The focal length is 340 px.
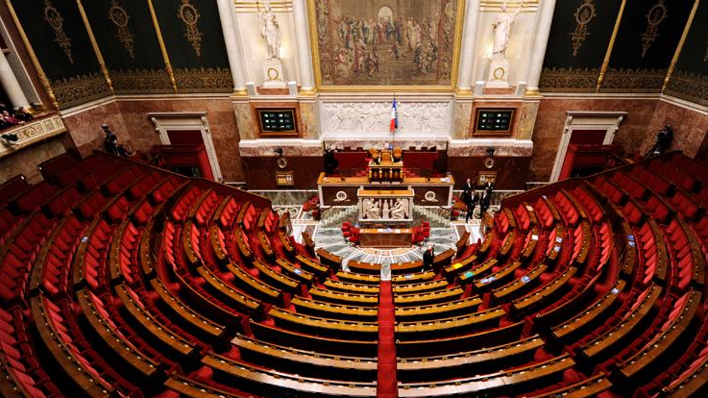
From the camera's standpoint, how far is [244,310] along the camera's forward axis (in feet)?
22.6

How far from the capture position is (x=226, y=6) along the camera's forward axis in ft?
42.4

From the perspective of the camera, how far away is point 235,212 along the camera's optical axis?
1147 centimetres

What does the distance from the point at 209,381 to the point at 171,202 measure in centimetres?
710

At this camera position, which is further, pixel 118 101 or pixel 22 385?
pixel 118 101

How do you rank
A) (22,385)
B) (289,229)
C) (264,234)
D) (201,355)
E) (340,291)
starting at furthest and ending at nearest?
1. (289,229)
2. (264,234)
3. (340,291)
4. (201,355)
5. (22,385)

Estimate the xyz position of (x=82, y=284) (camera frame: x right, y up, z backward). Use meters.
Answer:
(-4.97, -1.58, -6.67)

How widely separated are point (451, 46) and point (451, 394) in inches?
487

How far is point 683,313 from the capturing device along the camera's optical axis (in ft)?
16.4

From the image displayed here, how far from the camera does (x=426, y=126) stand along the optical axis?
14.5 meters

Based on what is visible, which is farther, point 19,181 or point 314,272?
point 19,181

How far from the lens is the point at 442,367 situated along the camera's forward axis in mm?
5076

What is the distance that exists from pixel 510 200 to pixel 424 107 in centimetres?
527

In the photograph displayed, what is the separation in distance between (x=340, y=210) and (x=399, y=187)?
8.95ft

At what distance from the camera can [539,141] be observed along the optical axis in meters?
14.1

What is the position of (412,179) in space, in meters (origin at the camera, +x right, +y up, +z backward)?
(2.42, 0.78, -13.40)

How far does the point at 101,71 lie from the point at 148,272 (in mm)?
11046

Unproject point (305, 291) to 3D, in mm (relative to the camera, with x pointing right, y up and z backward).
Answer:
(-1084, -2188, -8027)

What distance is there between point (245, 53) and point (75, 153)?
706cm

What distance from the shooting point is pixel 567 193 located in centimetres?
1043

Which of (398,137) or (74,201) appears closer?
(74,201)

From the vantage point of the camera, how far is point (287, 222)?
12.3 metres

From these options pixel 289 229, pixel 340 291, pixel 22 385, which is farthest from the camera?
pixel 289 229
